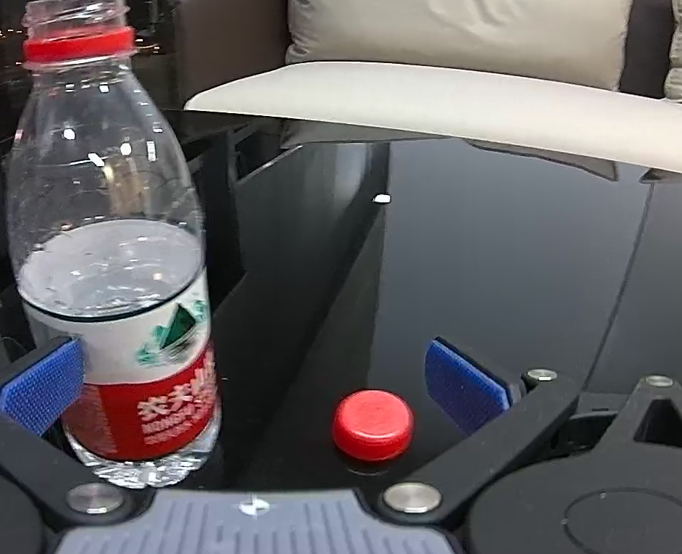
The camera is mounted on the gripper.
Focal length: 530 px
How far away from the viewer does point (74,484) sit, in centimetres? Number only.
6.0
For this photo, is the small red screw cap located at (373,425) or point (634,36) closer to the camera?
small red screw cap located at (373,425)
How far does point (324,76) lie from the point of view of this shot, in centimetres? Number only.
107.7
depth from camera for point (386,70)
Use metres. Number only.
1.108
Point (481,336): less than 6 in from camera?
No
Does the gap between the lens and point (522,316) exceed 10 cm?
Yes
